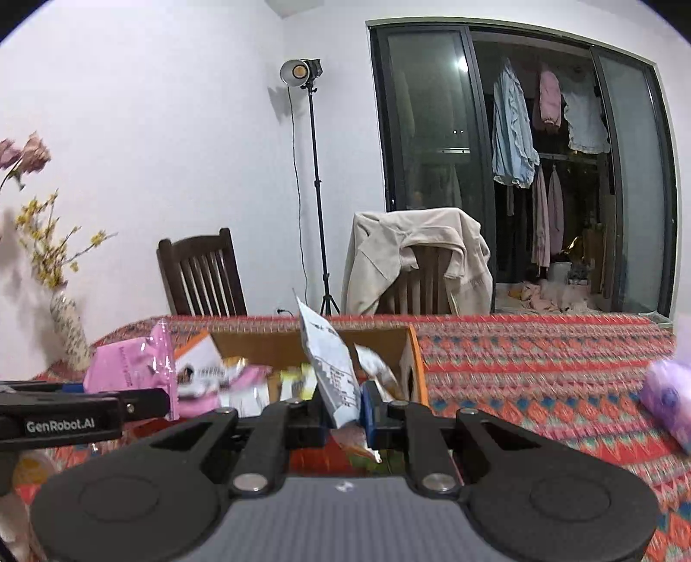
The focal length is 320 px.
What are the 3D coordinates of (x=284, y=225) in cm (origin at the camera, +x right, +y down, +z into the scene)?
(-34.9, -49.1, 175.5)

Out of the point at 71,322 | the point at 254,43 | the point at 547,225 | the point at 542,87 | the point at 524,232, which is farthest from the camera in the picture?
the point at 524,232

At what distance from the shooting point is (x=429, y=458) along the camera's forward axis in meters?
0.064

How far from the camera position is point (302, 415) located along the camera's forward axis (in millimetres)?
98

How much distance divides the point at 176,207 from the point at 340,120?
1208 millimetres

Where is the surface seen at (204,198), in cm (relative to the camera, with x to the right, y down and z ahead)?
(-56.1, -45.0, 112.6)

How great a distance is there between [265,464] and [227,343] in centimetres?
47.1

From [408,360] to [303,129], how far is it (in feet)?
5.738

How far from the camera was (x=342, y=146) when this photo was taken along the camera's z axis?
1.748m

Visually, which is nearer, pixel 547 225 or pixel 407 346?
pixel 407 346

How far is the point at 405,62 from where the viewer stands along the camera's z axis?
1.620 m

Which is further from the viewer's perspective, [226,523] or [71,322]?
[71,322]

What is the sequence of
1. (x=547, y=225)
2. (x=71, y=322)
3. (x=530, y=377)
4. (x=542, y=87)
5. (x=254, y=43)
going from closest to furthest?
(x=530, y=377)
(x=71, y=322)
(x=254, y=43)
(x=542, y=87)
(x=547, y=225)

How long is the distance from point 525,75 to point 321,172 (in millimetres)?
2015

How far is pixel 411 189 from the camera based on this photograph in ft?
6.297

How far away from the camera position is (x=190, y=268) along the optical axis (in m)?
1.029

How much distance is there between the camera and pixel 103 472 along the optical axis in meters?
0.046

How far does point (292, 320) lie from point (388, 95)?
1.733 metres

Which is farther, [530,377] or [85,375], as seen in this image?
[85,375]

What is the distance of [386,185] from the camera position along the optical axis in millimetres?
1872

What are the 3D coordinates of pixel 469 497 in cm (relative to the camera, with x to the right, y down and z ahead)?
(2.3, 3.5, 5.0)

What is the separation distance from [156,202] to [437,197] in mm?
1646

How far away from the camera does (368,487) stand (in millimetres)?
55
